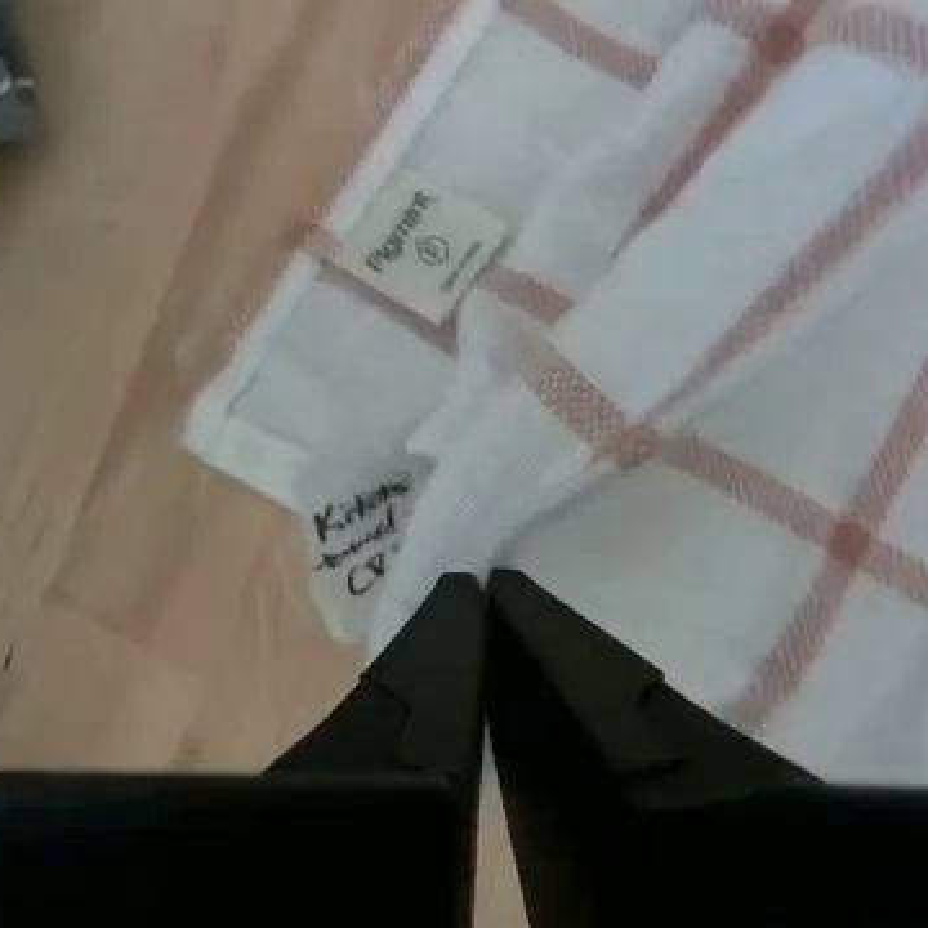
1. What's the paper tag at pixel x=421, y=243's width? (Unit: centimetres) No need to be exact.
Approximately 3 cm.
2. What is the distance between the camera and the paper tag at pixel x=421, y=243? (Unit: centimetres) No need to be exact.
Approximately 18 cm.
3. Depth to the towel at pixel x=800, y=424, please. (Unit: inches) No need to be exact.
Approximately 6 in.
